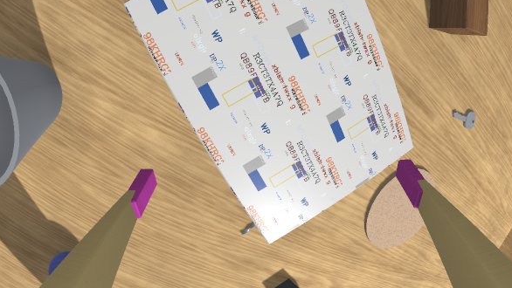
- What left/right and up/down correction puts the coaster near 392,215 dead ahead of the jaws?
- Correction is 13 centimeters to the right and 15 centimeters down.
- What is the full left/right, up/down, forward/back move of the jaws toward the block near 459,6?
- About 17 centimeters to the right, 7 centimeters up and 15 centimeters forward.
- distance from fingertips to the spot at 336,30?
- 11 centimeters away.
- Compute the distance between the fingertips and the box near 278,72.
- Distance is 8 centimeters.
